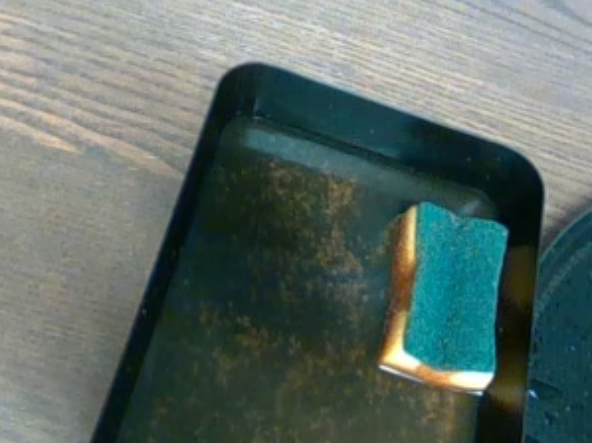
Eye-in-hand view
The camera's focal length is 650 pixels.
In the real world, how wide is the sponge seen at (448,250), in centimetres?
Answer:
5.1 cm
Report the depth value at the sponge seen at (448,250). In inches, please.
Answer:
13.2 in
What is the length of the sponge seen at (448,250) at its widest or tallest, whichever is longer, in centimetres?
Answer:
9.2 cm
